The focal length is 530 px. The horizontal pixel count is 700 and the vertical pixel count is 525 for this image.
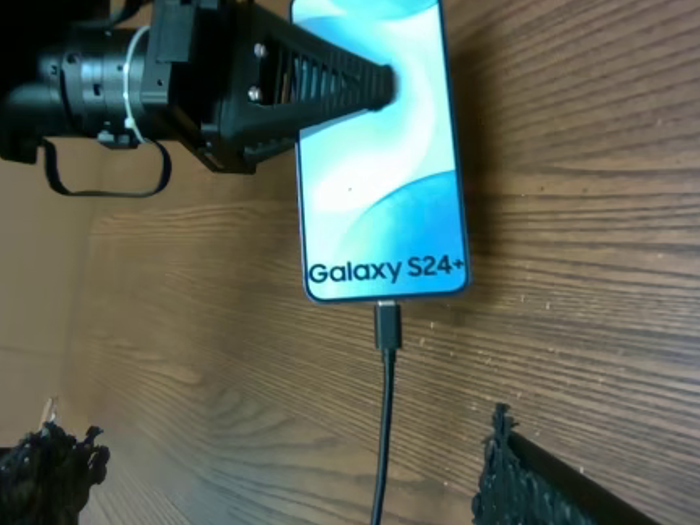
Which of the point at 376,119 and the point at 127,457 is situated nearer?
the point at 376,119

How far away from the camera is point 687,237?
21.7cm

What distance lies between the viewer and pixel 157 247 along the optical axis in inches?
23.63

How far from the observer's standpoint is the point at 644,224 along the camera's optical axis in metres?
0.229

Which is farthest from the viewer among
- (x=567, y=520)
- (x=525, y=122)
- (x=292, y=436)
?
(x=292, y=436)

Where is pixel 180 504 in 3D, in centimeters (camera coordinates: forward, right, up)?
(45.3, -15.1, -21.7)

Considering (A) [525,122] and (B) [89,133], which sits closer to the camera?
(B) [89,133]

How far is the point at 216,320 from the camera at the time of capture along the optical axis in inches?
18.44

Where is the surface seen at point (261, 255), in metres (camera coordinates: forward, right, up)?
(0.433, -0.074, 0.006)

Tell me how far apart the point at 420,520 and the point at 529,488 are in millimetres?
219

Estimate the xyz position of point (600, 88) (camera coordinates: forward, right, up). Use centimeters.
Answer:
(25.2, 11.3, 7.9)

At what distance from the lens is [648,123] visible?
23.5 centimetres

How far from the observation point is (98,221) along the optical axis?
0.802 m

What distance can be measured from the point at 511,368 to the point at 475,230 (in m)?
0.073

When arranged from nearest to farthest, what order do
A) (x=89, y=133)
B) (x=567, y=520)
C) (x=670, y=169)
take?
(x=567, y=520), (x=670, y=169), (x=89, y=133)

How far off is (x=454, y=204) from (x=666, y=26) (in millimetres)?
114

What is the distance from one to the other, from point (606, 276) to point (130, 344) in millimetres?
532

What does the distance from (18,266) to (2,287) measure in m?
0.039

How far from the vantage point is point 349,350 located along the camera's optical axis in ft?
1.106

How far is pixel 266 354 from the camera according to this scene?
40.1 cm

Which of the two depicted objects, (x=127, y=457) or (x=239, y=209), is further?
(x=127, y=457)

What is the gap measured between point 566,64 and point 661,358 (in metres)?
0.144

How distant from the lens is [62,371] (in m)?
0.798
